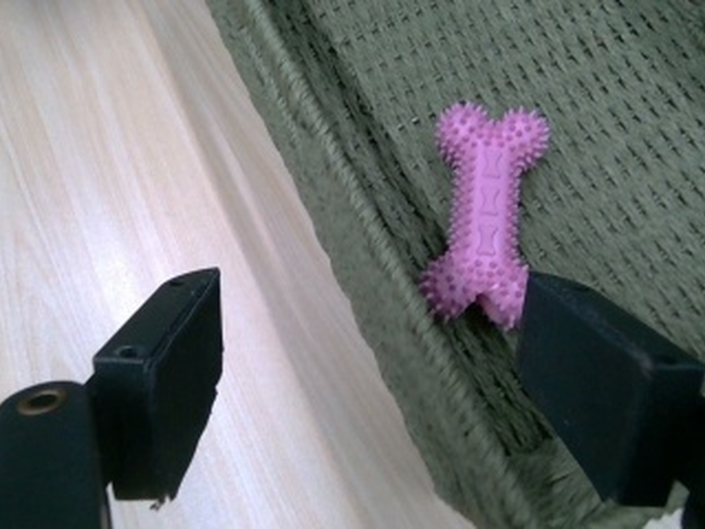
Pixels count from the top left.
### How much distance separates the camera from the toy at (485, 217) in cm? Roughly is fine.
24

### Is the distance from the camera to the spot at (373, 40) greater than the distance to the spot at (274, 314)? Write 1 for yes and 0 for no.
1

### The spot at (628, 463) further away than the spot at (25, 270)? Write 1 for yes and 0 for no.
0

